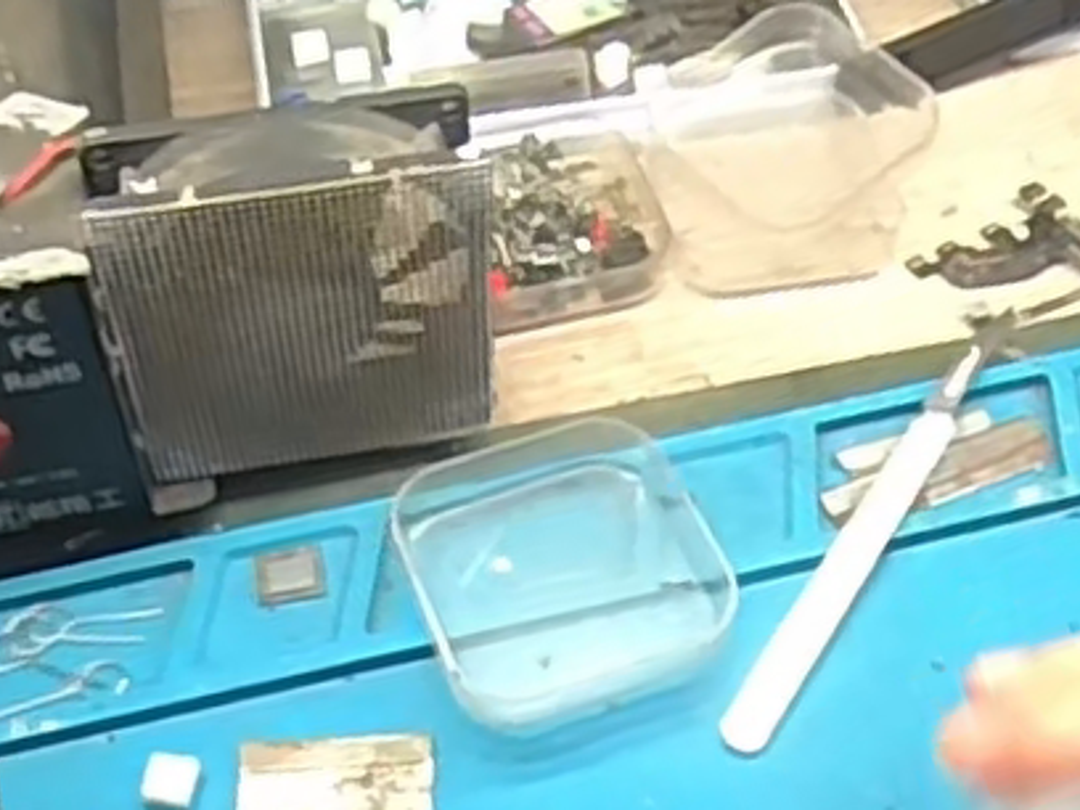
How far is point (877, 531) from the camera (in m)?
0.339
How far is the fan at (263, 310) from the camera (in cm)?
33.1
